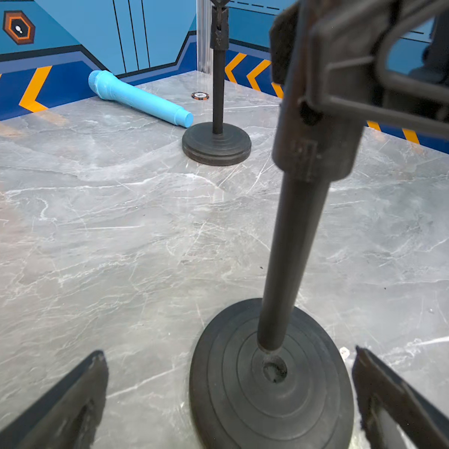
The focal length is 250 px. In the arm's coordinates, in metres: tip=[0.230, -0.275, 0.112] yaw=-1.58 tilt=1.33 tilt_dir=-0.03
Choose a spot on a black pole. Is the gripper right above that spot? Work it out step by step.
Black pole: pixel (218, 53)
Going straight down, the gripper lands at: (219, 425)
Offset right in the image ≈ -0.022 m
Offset up in the image ≈ 0.339 m
Image right, in the arm's axes = (cos(yaw), sin(yaw)) = (cos(-1.58), sin(-1.58)) = (-0.009, -1.000)
Image up, in the arm's axes = (-sin(yaw), cos(yaw)) = (1.000, -0.009)
Move = offset right · image right + offset up · image up = -0.022 · (-0.009, -1.000) + 0.339 · (1.000, -0.009) = (0.339, 0.019) m
Goal = tip + move = (0.230, -0.275) + (0.339, 0.019) = (0.569, -0.256) m
Length of the move = √(0.339² + 0.019²) = 0.340 m
Lined up (within 0.02 m)? 0.340 ≥ 0.02, so no
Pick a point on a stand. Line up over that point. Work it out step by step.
Stand: pixel (216, 144)
Going straight down, the gripper lands at: (219, 425)
Offset right in the image ≈ -0.020 m
Offset up in the image ≈ 0.319 m
Image right, in the arm's axes = (cos(yaw), sin(yaw)) = (cos(-1.58), sin(-1.58)) = (-0.009, -1.000)
Image up, in the arm's axes = (-sin(yaw), cos(yaw)) = (1.000, -0.009)
Move = offset right · image right + offset up · image up = -0.020 · (-0.009, -1.000) + 0.319 · (1.000, -0.009) = (0.319, 0.017) m
Goal = tip + move = (0.230, -0.275) + (0.319, 0.017) = (0.549, -0.258) m
Length of the move = √(0.319² + 0.017²) = 0.319 m
Lined up already (within 0.02 m)? 0.319 ≥ 0.02, so no
